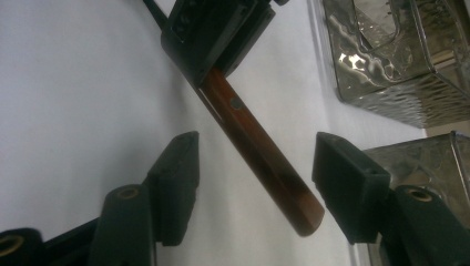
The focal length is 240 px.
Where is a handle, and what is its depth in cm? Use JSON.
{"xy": [296, 201], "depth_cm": 8.1}
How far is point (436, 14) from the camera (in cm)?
34.5
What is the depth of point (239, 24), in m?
0.088
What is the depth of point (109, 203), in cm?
5.6
